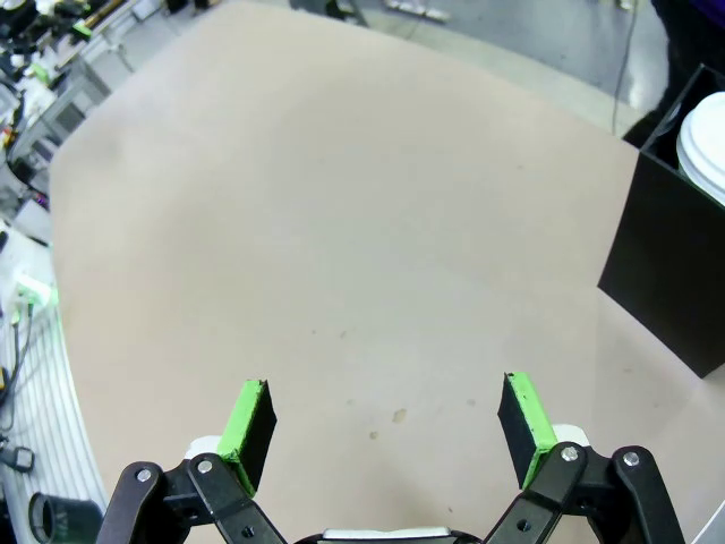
When pixel (205, 230) and pixel (32, 180) are compared by distance to the camera, the closer is pixel (205, 230).
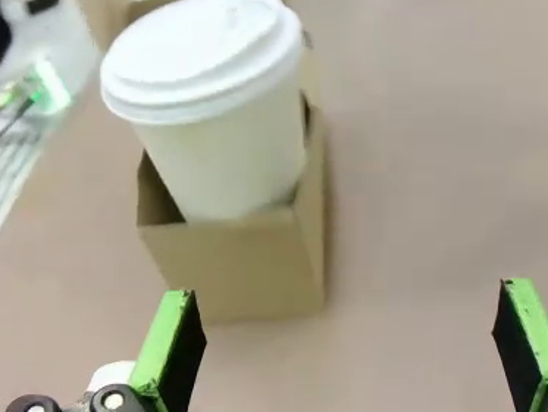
When pixel (122, 272) and pixel (378, 15) are compared by distance to the camera, the closer is pixel (122, 272).
